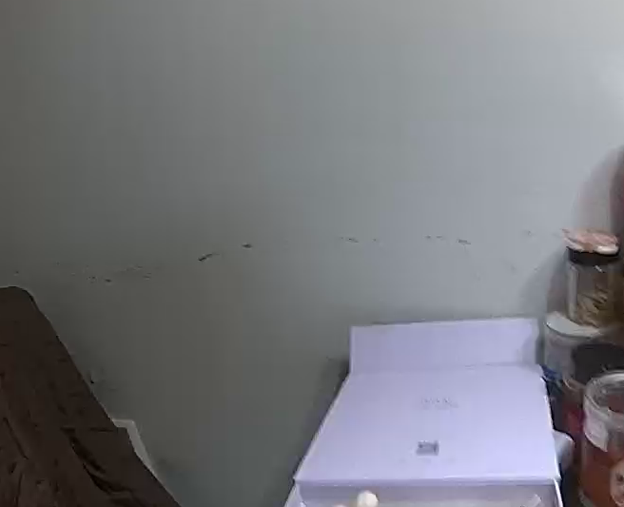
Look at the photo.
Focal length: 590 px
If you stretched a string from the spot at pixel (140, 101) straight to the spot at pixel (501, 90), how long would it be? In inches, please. 18.2 in
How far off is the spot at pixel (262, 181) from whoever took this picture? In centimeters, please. 72.2 cm
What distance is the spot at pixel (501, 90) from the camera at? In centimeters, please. 58.4 cm
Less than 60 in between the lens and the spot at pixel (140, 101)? yes
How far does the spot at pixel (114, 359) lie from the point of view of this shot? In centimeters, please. 91.1 cm
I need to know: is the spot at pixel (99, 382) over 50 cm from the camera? yes
